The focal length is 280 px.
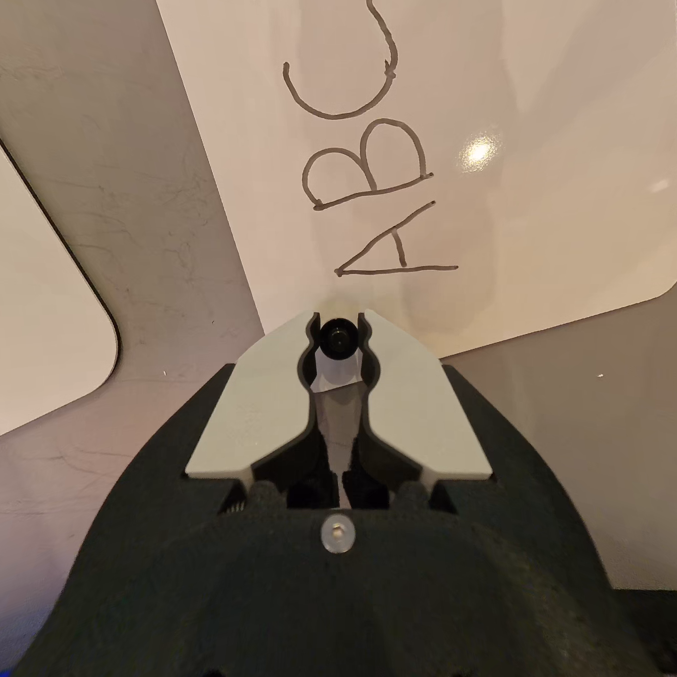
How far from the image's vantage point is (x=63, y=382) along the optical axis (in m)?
0.142

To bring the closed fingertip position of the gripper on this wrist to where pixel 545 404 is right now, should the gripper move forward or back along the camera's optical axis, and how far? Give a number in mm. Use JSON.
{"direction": "forward", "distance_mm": 22}

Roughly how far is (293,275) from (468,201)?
95 millimetres

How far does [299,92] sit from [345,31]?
0.032 metres

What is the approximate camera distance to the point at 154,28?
4.80 inches

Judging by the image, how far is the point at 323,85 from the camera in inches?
5.10

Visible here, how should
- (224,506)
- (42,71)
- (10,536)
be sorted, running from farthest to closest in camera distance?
(10,536)
(42,71)
(224,506)

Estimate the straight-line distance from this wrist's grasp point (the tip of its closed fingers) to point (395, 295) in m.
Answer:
0.032

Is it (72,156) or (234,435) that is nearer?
(234,435)

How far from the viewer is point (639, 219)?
0.488ft

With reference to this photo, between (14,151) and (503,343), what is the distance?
252 mm

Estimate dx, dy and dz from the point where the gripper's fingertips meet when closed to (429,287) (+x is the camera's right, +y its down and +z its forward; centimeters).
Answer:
(4.7, -1.6, 0.6)

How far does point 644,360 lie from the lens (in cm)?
16.3

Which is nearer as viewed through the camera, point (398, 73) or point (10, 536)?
point (398, 73)

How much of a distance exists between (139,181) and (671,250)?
27.4 centimetres

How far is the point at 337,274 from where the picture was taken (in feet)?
0.474

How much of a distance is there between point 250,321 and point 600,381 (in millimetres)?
200

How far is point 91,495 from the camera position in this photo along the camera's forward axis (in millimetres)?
156

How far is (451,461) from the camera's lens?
2.55 inches

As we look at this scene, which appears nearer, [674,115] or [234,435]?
[234,435]

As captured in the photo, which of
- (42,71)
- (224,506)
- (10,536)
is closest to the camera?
(224,506)

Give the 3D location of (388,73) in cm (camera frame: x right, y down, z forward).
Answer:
(2.3, -12.1, 13.0)

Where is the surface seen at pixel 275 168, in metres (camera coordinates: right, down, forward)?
(-0.030, -0.081, 0.134)

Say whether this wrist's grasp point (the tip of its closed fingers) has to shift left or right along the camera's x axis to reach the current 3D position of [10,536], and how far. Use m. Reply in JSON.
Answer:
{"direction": "left", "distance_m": 0.182}

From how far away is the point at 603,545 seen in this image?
7.26 inches

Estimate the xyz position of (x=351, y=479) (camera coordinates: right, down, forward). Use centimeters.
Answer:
(0.7, 8.1, 16.4)
